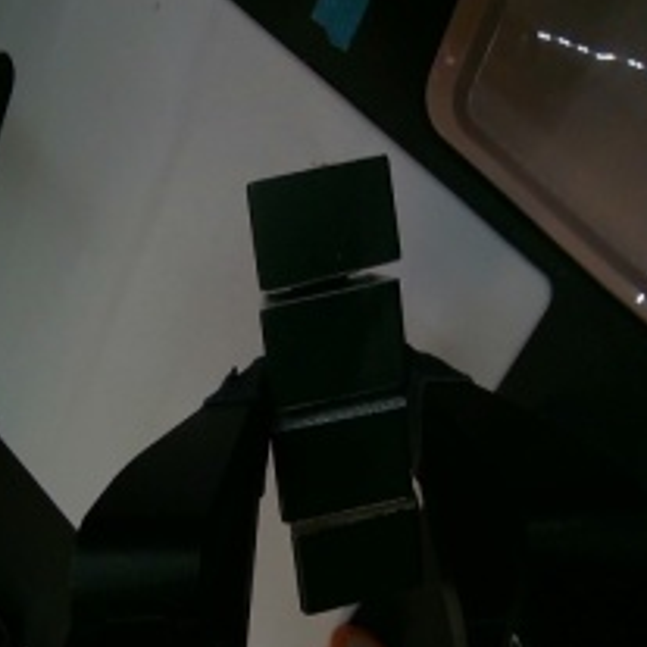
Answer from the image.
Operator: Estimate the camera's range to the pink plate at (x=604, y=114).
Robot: About 9 inches.
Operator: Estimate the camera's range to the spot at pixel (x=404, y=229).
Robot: About 10 inches.
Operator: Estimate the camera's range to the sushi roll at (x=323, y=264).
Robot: About 5 inches.
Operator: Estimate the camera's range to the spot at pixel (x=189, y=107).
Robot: About 11 inches.
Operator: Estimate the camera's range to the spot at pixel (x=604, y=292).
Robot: About 9 inches.
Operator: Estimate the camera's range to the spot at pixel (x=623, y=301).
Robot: About 9 inches.
